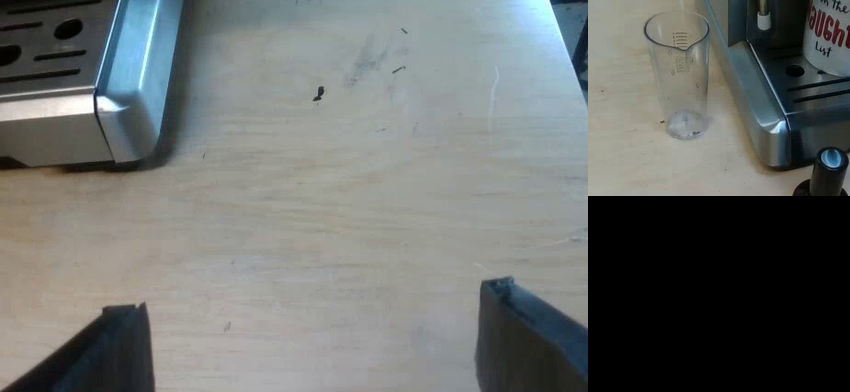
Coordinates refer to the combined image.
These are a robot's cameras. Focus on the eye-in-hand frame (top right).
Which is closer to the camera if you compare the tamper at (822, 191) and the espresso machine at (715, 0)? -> tamper
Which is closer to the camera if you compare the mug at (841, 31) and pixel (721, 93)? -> mug at (841, 31)
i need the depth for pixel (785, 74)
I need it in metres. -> 0.419
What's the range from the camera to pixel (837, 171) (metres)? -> 0.322
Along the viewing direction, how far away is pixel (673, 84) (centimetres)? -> 38.7
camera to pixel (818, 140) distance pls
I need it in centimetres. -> 38.6
